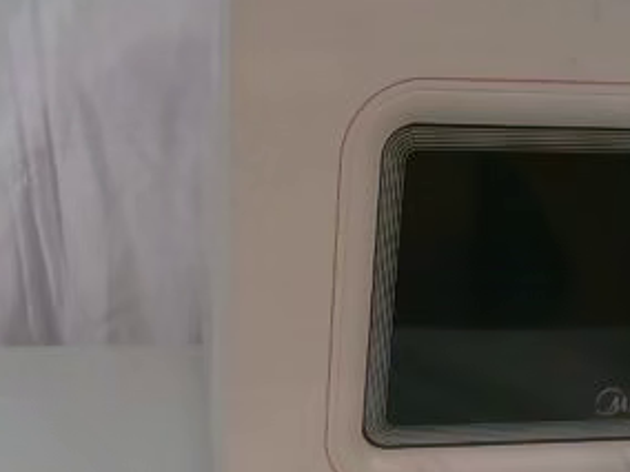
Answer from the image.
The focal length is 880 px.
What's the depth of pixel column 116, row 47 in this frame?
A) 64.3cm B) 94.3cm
A
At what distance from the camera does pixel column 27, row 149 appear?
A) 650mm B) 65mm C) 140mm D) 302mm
A
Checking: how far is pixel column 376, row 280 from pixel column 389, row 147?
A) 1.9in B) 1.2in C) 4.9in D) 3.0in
A
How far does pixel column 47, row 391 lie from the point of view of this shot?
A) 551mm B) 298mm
A
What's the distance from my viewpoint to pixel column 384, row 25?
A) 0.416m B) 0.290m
B
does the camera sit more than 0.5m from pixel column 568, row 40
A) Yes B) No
B
